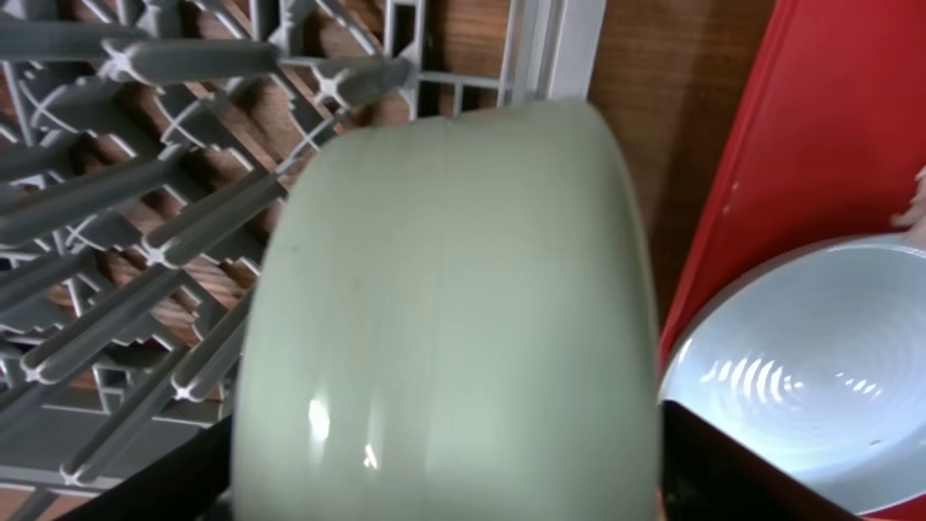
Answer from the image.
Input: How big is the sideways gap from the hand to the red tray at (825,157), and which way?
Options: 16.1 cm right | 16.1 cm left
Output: 16.1 cm right
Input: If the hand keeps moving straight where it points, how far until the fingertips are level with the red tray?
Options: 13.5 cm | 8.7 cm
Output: 13.5 cm
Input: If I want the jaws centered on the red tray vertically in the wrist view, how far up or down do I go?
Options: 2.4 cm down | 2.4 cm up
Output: 2.4 cm up
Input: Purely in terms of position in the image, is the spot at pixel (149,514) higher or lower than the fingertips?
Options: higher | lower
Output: lower
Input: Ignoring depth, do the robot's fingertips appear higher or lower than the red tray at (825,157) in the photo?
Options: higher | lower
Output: lower
